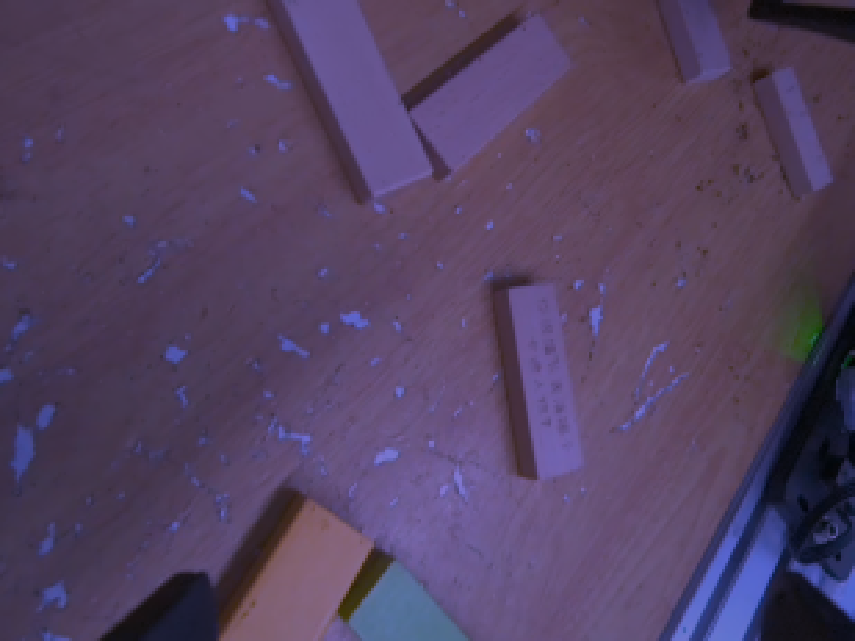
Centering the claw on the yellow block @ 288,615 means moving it 6 centimeters left and 8 centimeters down.
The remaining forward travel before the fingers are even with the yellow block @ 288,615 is 5 centimeters.
